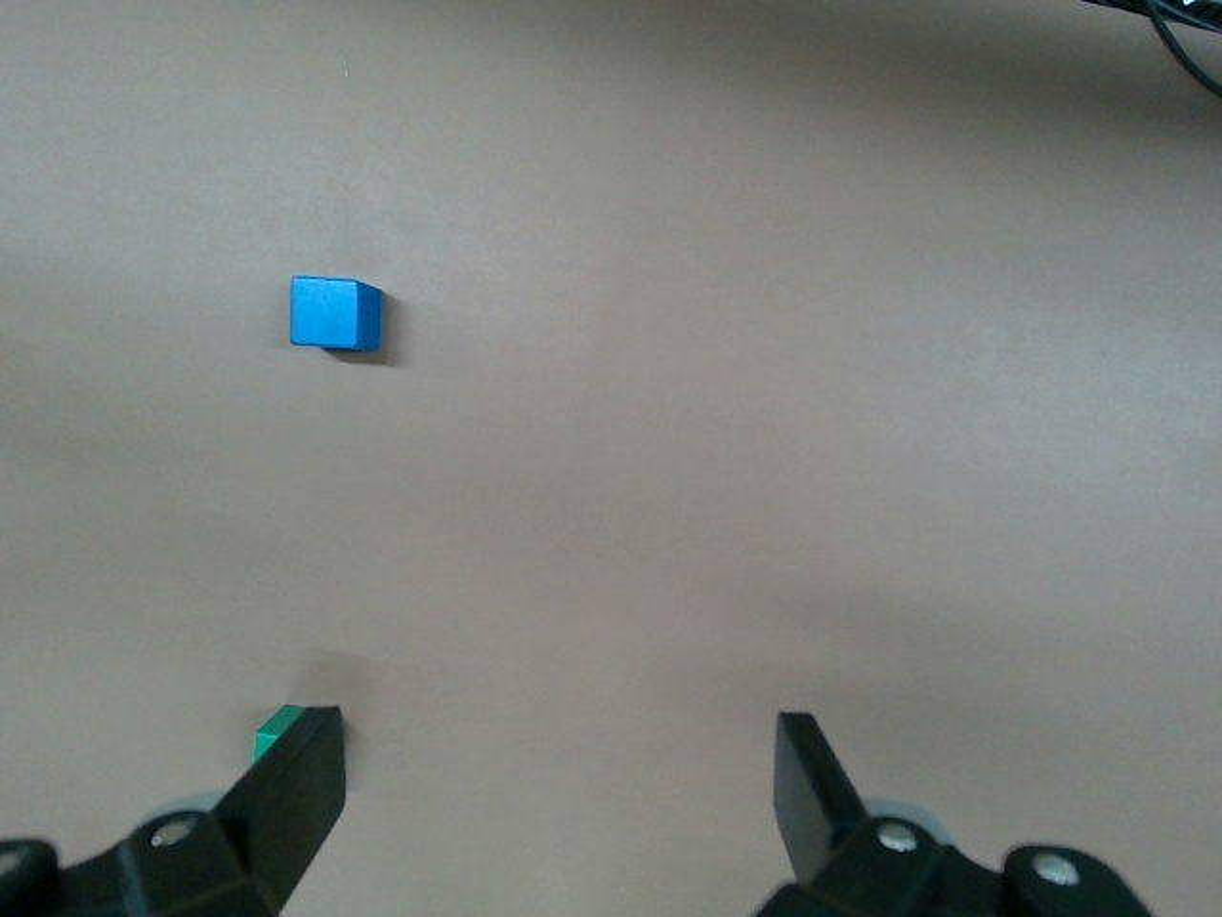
> Let's figure out how wide the matte bright-blue cube is. (in centimetres)
About 6.3 centimeters.
